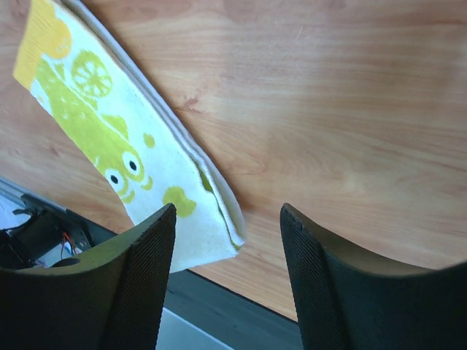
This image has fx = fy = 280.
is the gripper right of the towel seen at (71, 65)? yes
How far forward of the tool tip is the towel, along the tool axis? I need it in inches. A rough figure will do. 5 inches
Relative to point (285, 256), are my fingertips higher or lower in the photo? higher
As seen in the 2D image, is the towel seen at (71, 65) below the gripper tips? no
